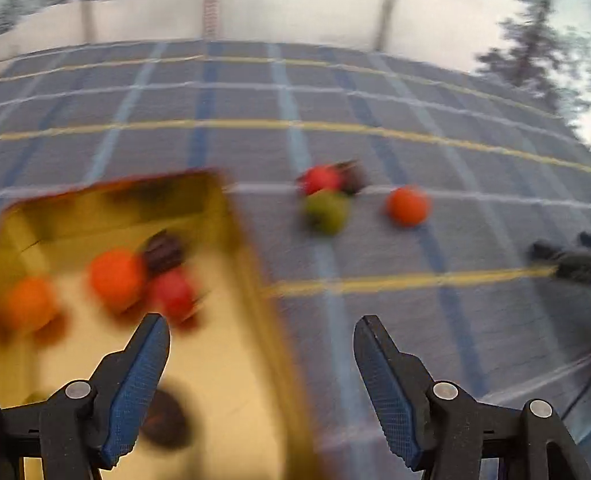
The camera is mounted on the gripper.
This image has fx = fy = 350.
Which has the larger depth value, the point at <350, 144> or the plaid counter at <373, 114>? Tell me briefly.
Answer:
I think the plaid counter at <373, 114>.
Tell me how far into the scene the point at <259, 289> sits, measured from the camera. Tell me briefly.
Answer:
Its depth is about 208 mm.
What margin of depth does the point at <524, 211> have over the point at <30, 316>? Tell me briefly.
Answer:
It's 196 mm farther away.
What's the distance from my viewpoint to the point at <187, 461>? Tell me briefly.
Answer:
It's 162 mm away.
